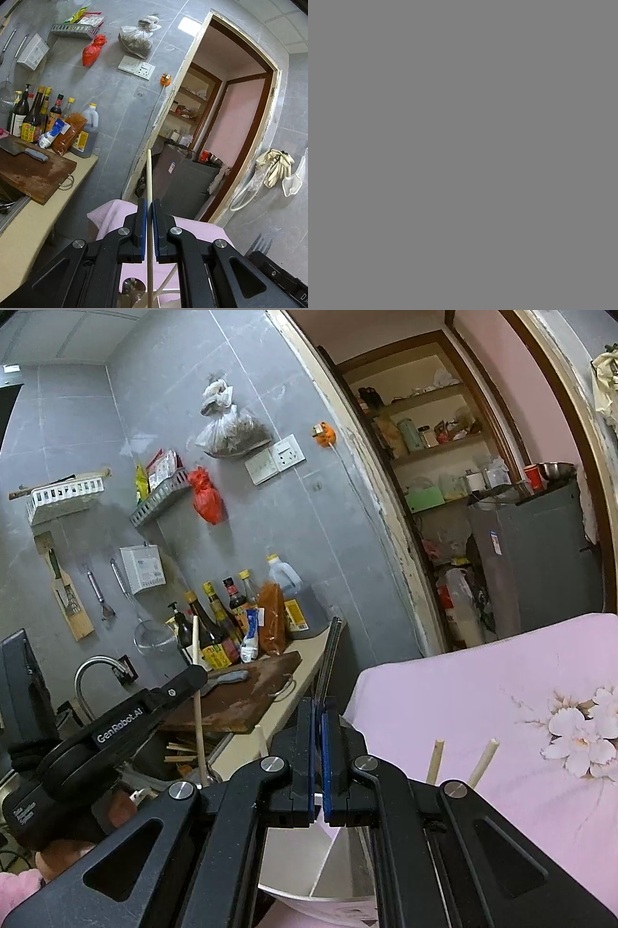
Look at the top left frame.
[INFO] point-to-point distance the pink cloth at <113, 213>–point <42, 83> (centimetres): 78
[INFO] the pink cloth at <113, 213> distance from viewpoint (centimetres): 38
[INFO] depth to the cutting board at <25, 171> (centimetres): 29
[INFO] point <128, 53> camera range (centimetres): 60
